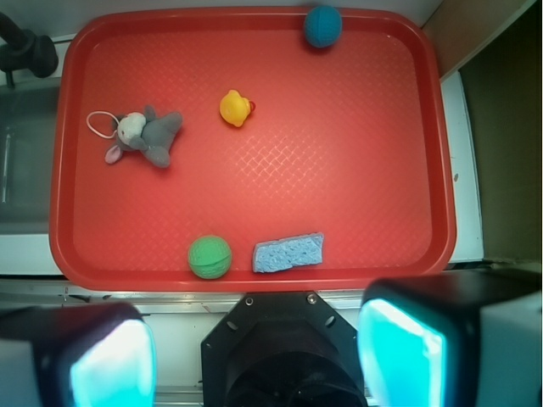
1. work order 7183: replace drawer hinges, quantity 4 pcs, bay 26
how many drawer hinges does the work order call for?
it calls for 4 pcs.
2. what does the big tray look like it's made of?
molded plastic
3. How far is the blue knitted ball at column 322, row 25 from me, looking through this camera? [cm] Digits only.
27.3
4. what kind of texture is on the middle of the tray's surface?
a fine crosshatched diamond pattern
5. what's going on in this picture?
a robot gripper is hovering over a tray with a few small toys and a sponge on it.
